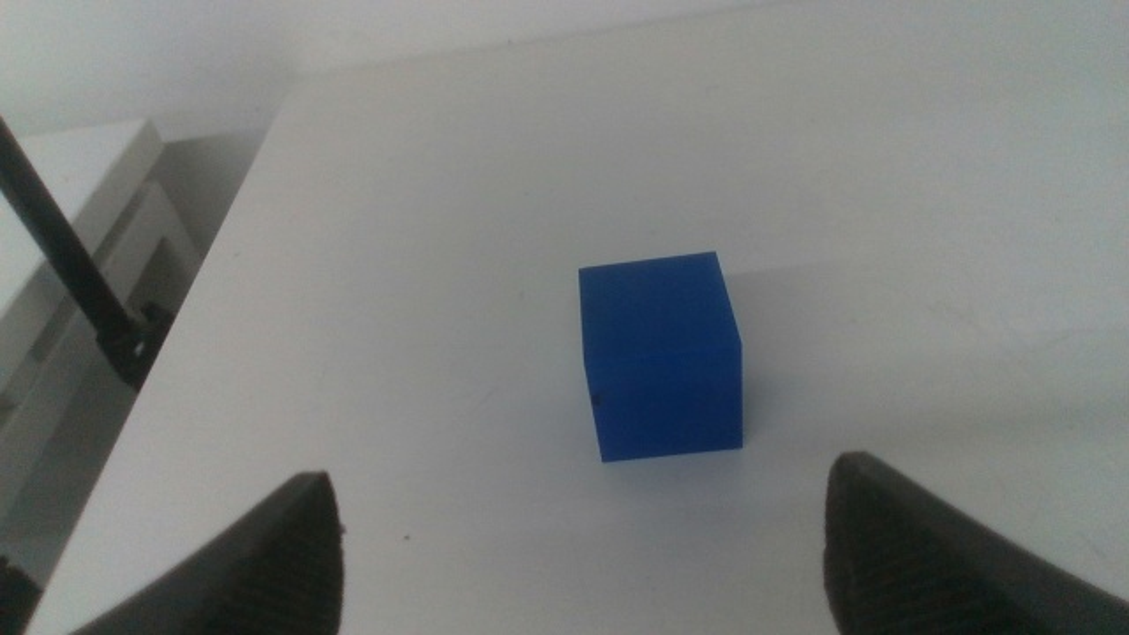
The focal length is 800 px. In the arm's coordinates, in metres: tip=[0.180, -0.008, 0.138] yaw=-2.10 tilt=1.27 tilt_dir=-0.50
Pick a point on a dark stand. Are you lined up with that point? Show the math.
Dark stand: pixel (80, 265)
Going straight down, the gripper lands: below the picture
Error right in the picture ≈ -0.273 m
Error up in the picture ≈ 0.282 m
Picture right, in the arm's axes = (cos(yaw), sin(yaw)) = (cos(-2.10), sin(-2.10)) = (-0.505, -0.863)
Picture up, in the arm's axes = (-sin(yaw), cos(yaw)) = (0.863, -0.505)
Move = error right × picture right + error up × picture up = -0.273 × (-0.505, -0.863) + 0.282 × (0.863, -0.505) = (0.381, 0.093) m
New position = tip + move = (0.180, -0.008) + (0.381, 0.093) = (0.561, 0.085) m
Distance to move = √(0.381² + 0.093²) = 0.392 m
Lined up (within 0.02 m)? 0.392 ≥ 0.02, so no
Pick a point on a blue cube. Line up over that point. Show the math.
Blue cube: pixel (657, 358)
Going straight down, the gripper lands: below the picture
Error right in the picture ≈ 0.018 m
Error up in the picture ≈ 0.101 m
Picture right, in the arm's axes = (cos(yaw), sin(yaw)) = (cos(-2.10), sin(-2.10)) = (-0.505, -0.863)
Picture up, in the arm's axes = (-sin(yaw), cos(yaw)) = (0.863, -0.505)
Move = error right × picture right + error up × picture up = 0.018 × (-0.505, -0.863) + 0.101 × (0.863, -0.505) = (0.078, -0.067) m
New position = tip + move = (0.180, -0.008) + (0.078, -0.067) = (0.258, -0.075) m
Distance to move = √(0.078² + (-0.067)²) = 0.103 m
Lined up before the move (within 0.02 m)? 0.103 ≥ 0.02, so no
